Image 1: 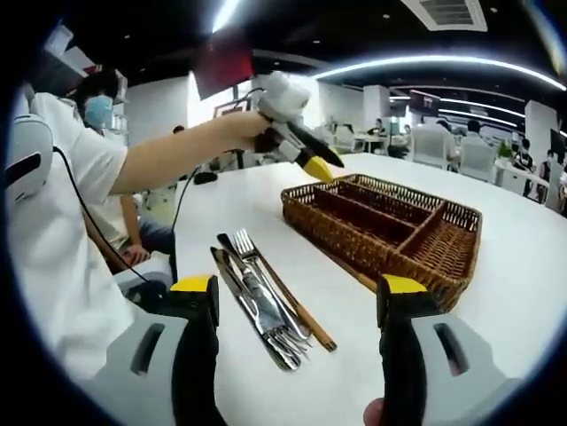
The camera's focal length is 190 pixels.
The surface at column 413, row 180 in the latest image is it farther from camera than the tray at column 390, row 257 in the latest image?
yes

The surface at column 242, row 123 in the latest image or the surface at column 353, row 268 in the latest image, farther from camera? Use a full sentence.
Looking at the surface at column 242, row 123 in the latest image and the surface at column 353, row 268 in the latest image, the one further back is the surface at column 242, row 123 in the latest image.

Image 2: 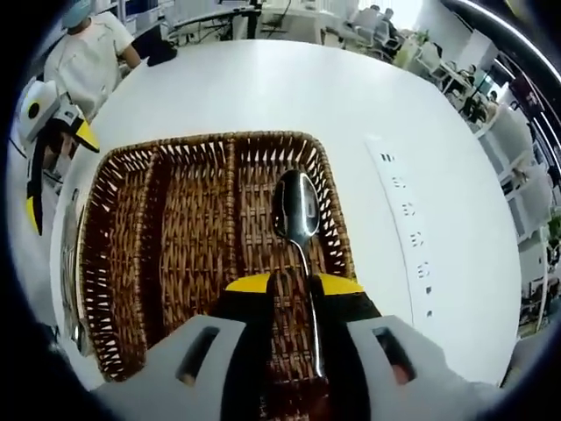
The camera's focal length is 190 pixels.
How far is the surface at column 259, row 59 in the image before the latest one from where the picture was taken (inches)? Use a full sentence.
The camera sees the surface at column 259, row 59 in the image before the latest one at a depth of 127.1 in.

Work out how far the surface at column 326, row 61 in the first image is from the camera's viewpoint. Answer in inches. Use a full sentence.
The distance from the camera to the surface at column 326, row 61 in the first image is 140.4 in.

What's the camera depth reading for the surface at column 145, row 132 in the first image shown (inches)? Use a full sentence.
The distance from the camera to the surface at column 145, row 132 in the first image shown is 107.1 in.

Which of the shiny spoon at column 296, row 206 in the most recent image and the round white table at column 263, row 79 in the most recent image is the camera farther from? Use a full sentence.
Between the shiny spoon at column 296, row 206 in the most recent image and the round white table at column 263, row 79 in the most recent image, the one lying at greater depth is the round white table.

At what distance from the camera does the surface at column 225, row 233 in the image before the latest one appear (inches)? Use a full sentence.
The z-distance from the camera to the surface at column 225, row 233 in the image before the latest one is 12.5 in.

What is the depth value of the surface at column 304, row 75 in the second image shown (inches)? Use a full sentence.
The surface at column 304, row 75 in the second image shown is at a depth of 12.7 in.

